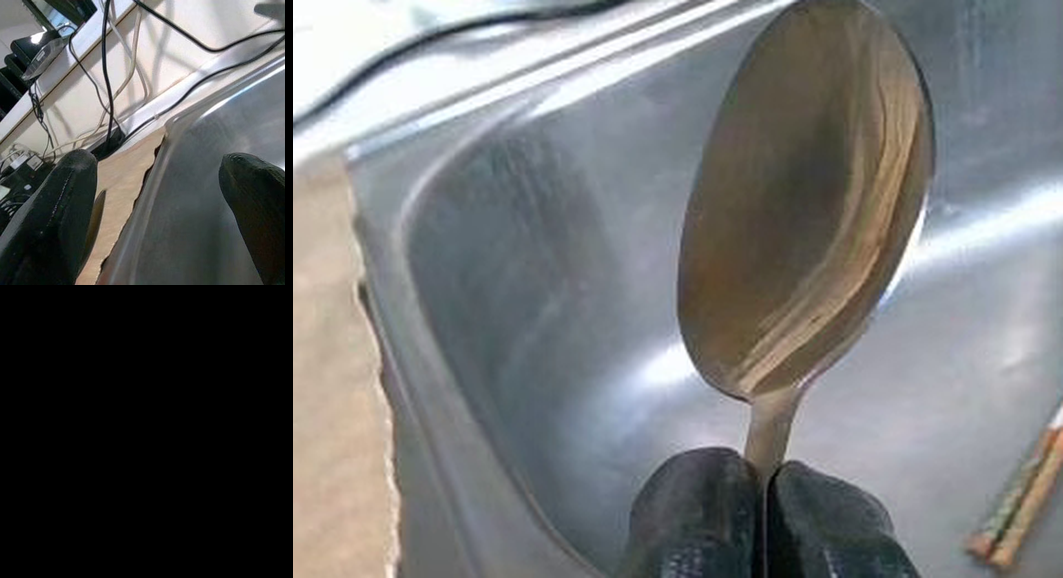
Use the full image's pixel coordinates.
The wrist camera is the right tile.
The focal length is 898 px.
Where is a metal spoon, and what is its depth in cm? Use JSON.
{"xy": [811, 202], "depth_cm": 12.5}
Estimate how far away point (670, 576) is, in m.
0.072
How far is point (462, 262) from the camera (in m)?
0.375
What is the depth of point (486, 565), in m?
0.195
